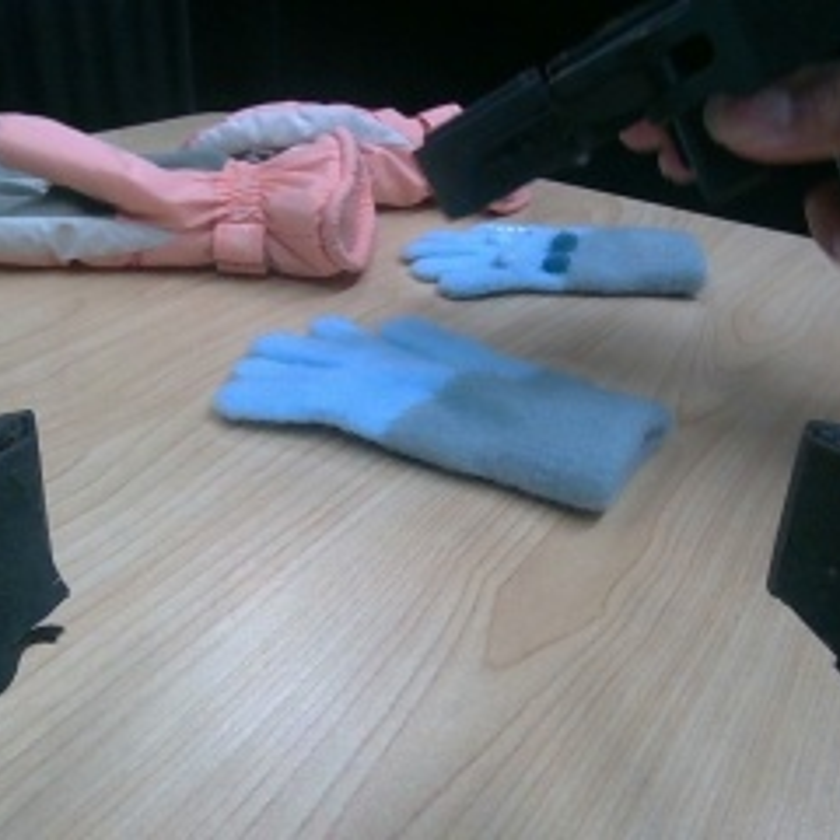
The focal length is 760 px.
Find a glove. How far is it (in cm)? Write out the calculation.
Location: (495, 257)
Edges: (407, 260), (705, 260)
Span in the image = 705 - 407 = 298 px
Actual span ≈ 13.5 cm
Distance = focal length * actual span / span in the image = 760 * 13.5 / 298 = 34.4 cm
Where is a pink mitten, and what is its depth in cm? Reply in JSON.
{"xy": [260, 131], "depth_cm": 38.7}
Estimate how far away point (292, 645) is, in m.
0.167
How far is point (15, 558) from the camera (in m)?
0.084
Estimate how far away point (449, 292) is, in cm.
32.8
